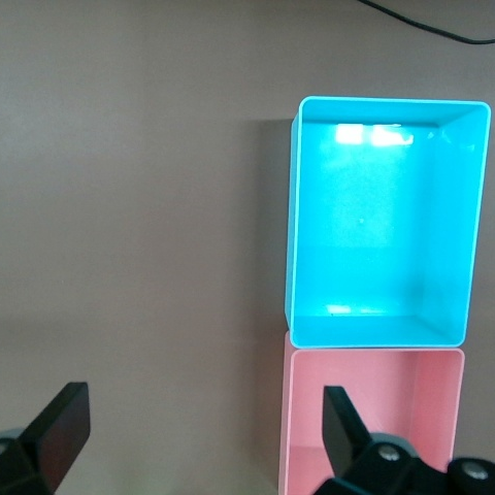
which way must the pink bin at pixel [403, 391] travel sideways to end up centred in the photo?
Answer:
left
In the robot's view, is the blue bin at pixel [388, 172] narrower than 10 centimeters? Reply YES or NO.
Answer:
NO
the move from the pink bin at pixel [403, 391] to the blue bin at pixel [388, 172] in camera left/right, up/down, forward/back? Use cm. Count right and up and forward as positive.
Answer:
(-4.7, +35.0, -5.5)
